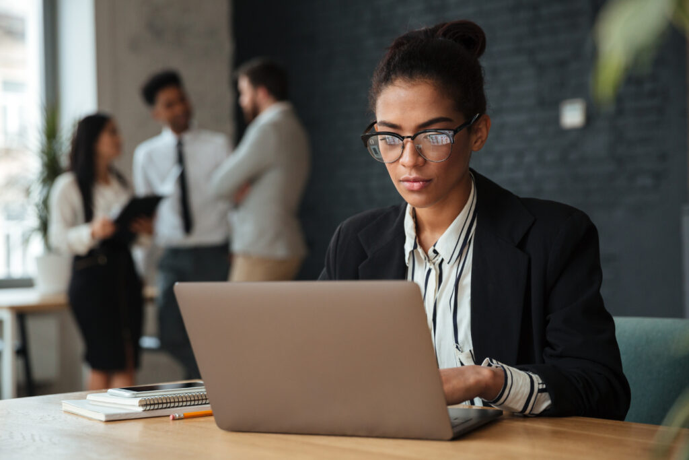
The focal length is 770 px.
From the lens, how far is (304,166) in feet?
11.8

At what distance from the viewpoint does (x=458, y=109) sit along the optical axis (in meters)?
1.39

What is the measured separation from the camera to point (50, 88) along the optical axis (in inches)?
196

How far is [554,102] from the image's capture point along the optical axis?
14.0 feet

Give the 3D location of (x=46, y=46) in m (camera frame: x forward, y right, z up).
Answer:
(5.00, -1.94, 1.20)

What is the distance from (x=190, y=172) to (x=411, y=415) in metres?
3.04

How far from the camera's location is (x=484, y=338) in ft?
4.33

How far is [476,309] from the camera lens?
4.37 feet

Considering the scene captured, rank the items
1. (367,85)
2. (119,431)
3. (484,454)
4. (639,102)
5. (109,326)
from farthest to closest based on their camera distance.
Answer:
(367,85) → (639,102) → (109,326) → (119,431) → (484,454)

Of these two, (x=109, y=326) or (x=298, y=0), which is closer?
(x=109, y=326)

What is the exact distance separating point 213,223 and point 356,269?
2360 millimetres

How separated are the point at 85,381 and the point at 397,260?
3449 millimetres

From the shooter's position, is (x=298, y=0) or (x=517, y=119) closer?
(x=517, y=119)

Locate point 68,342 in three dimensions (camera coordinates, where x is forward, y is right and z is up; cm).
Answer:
(455, -163, -67)

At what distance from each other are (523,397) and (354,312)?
33cm

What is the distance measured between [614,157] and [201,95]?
2.85m

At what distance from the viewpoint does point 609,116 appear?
159 inches

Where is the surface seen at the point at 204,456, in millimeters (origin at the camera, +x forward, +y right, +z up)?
(886, -161, -262)

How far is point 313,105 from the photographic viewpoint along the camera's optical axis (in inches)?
214

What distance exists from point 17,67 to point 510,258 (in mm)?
4365

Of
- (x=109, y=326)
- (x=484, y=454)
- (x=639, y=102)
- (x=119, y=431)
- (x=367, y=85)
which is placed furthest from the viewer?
(x=367, y=85)

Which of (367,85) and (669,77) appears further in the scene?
(367,85)

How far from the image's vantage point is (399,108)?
53.8 inches
